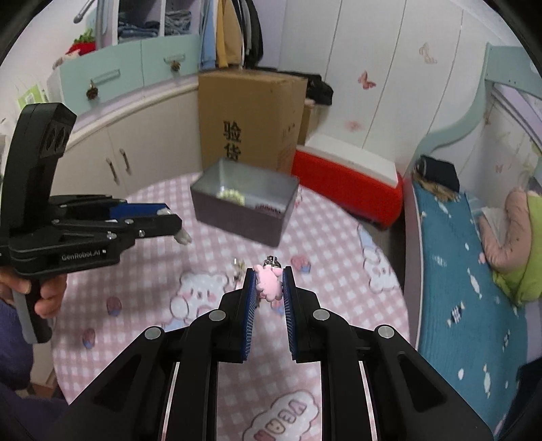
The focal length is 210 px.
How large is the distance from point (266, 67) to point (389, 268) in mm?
1514

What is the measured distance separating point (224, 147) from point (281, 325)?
3.203 feet

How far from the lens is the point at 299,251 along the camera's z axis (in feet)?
1.041

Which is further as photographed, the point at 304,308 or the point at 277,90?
the point at 277,90

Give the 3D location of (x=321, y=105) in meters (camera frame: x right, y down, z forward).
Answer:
(0.348, -0.776, 1.162)

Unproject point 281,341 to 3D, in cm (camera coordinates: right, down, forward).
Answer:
(1.7, 13.9, 22.4)

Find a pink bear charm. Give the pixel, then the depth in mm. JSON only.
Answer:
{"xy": [269, 287], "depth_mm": 126}

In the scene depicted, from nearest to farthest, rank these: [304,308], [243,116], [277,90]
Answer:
[304,308], [277,90], [243,116]

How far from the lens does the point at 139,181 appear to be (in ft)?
2.674

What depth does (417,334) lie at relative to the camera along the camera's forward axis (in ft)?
1.662

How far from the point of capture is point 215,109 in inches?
34.72

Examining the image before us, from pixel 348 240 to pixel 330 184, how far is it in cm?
104.4

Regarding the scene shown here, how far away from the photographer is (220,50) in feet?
2.606

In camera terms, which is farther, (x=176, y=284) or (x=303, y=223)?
(x=303, y=223)

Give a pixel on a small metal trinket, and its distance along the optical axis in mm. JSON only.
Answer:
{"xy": [237, 266], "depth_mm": 290}

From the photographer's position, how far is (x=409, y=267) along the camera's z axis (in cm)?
80.3

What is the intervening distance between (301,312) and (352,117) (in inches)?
61.16

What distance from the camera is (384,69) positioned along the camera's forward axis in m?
0.909

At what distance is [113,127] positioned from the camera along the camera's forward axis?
0.565m
